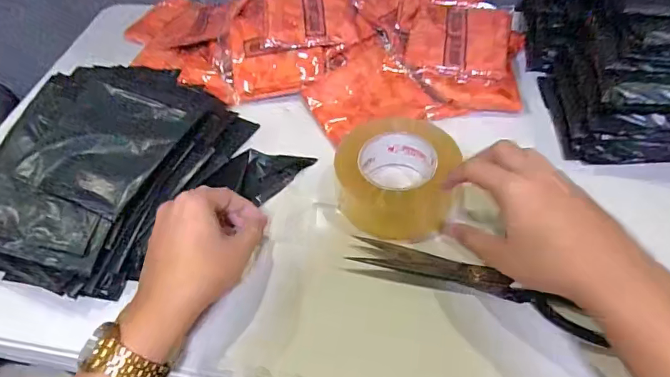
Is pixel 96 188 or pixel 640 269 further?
pixel 96 188

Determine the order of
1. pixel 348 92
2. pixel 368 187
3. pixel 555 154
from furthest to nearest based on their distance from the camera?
pixel 348 92
pixel 555 154
pixel 368 187

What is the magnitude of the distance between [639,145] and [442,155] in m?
0.205

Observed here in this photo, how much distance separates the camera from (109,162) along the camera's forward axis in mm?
439

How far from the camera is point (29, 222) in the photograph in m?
0.412

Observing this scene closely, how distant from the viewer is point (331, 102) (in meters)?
0.583

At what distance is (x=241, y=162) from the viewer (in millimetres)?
521

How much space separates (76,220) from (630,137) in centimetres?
55.4

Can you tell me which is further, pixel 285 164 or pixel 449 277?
pixel 285 164

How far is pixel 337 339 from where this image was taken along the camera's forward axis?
0.399 meters

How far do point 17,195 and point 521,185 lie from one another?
450 millimetres

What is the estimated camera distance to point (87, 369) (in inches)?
11.96

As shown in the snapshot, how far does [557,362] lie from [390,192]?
0.207m

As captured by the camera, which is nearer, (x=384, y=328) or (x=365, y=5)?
(x=384, y=328)

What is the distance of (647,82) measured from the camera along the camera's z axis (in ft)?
1.460

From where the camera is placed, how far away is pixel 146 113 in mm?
469

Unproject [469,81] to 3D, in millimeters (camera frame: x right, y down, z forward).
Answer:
(162, -130, 569)

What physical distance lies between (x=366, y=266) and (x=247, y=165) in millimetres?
186

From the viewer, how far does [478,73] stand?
57.2 centimetres

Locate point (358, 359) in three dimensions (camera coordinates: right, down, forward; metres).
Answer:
(0.019, 0.145, 0.386)

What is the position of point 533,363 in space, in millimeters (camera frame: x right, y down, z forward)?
(158, 140, 372)

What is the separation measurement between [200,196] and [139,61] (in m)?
0.381

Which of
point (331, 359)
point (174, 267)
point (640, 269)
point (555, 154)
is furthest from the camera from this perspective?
point (555, 154)
